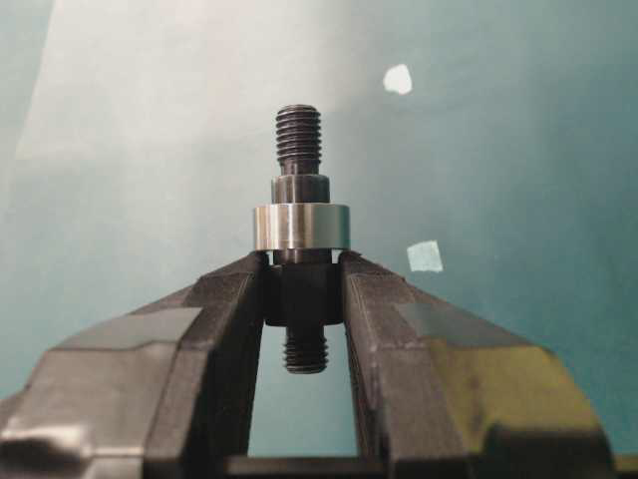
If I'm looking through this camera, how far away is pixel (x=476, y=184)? 25 centimeters or so.
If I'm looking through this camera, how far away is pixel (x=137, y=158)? 30 centimeters or so.
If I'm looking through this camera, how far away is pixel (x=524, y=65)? 27 centimeters or so.
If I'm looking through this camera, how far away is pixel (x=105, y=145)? 30 centimeters or so.
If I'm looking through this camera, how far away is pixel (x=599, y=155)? 25 centimeters or so.
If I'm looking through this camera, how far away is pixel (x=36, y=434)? 7 centimeters or so.
